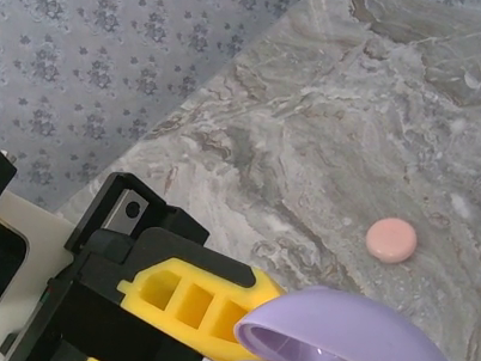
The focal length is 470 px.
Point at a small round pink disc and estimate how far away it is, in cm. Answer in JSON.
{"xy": [391, 237], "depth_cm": 47.5}
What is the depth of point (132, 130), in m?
0.82
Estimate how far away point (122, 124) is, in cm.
79.9
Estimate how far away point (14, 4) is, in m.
0.61
